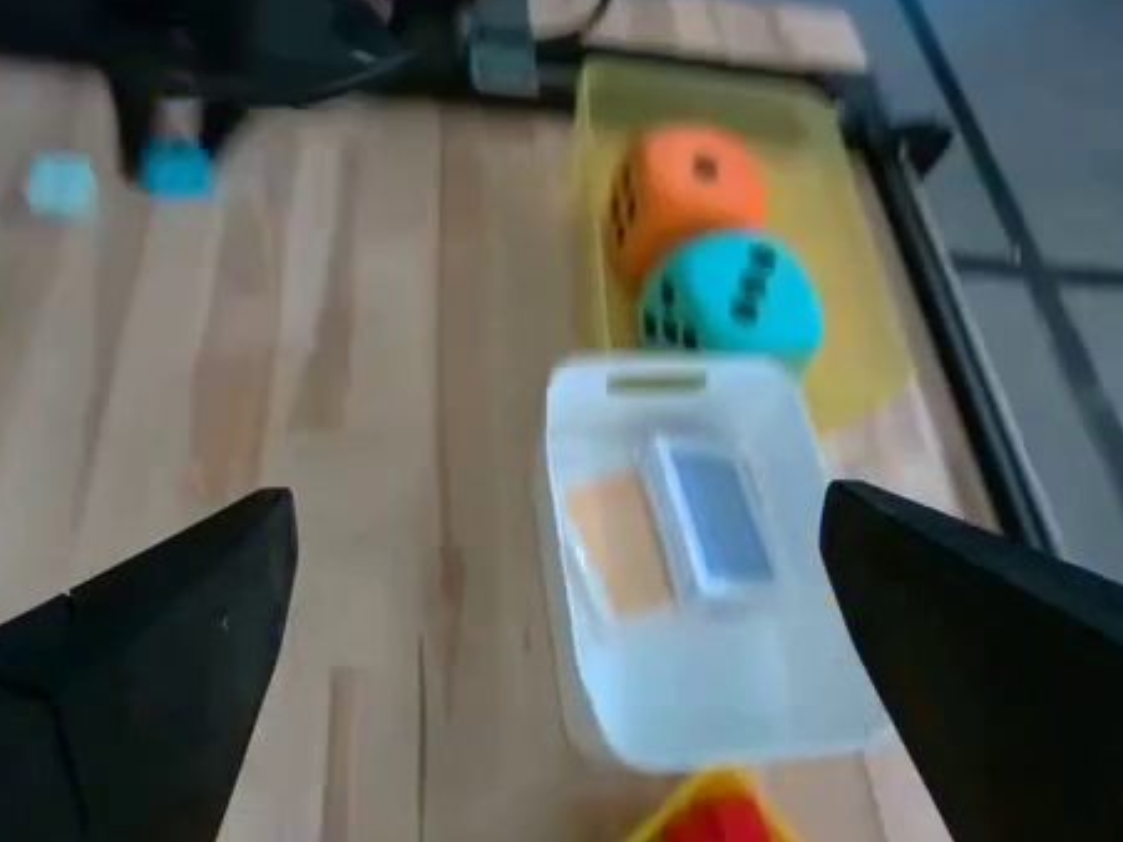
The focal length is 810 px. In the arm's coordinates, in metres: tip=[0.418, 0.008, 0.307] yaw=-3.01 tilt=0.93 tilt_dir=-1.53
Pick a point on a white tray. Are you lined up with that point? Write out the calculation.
White tray: pixel (706, 691)
Going straight down, the gripper lands at: (444, 796)
Error right in the picture ≈ 0.134 m
Error up in the picture ≈ 0.051 m
Picture right, in the arm's axes = (cos(yaw), sin(yaw)) = (cos(-3.01), sin(-3.01)) = (-0.991, -0.131)
Picture up, in the arm's axes = (-sin(yaw), cos(yaw)) = (0.131, -0.991)
Move = error right · picture right + error up · picture up = 0.134 · (-0.991, -0.131) + 0.051 · (0.131, -0.991) = (-0.126, -0.068) m
Target = tip + move = (0.418, 0.008) + (-0.126, -0.068) = (0.292, -0.060) m
Distance to move = √((-0.126)² + (-0.068)²) = 0.143 m
Lined up (within 0.02 m)? 0.143 ≥ 0.02, so no
